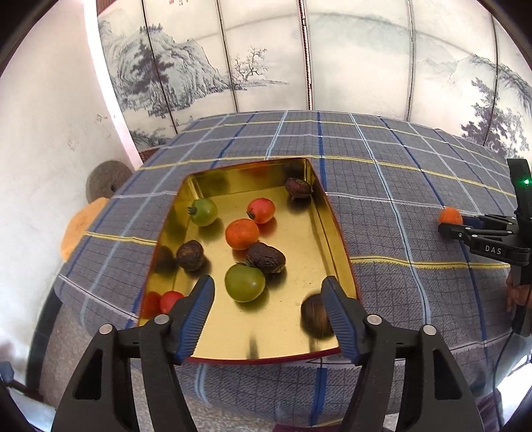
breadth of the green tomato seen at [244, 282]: 1.4 inches
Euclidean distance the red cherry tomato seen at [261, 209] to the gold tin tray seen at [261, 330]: 5.3 inches
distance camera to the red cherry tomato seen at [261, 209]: 9.4 inches
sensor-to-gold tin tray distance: 6.6 inches
